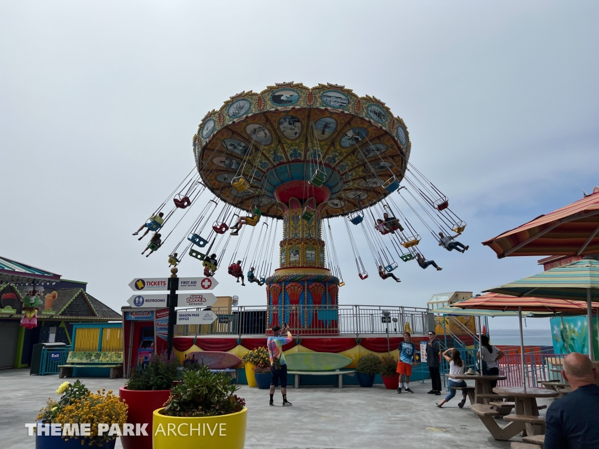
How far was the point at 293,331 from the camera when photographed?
16406 millimetres

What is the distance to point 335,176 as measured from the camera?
2180cm

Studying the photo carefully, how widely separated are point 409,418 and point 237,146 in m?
15.2

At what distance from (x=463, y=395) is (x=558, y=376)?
7885 mm

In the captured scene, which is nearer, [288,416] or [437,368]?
[288,416]

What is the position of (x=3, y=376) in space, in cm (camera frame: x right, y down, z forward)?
(-1329, 682, 1884)

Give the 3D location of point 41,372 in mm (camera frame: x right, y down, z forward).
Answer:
(-11544, 6643, 18781)

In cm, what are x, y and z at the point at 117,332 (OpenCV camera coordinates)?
(-746, 442, 1716)

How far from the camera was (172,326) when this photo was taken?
8.54 metres

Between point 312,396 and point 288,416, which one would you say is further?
point 312,396

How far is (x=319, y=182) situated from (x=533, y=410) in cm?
1191

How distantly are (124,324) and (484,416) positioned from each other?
13.8m

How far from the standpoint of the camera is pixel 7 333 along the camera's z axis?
78.3ft

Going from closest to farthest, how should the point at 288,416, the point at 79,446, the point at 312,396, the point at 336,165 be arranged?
the point at 79,446 → the point at 288,416 → the point at 312,396 → the point at 336,165

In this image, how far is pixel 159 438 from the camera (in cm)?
476

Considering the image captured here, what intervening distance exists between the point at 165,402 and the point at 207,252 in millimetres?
16279

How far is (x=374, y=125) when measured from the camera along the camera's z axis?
60.9 ft

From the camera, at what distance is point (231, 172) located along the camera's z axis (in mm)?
22703

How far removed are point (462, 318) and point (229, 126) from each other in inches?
692

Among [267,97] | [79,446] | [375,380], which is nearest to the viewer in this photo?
[79,446]

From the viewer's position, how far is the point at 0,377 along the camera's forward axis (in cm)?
1797

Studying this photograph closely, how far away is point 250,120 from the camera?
18453 mm
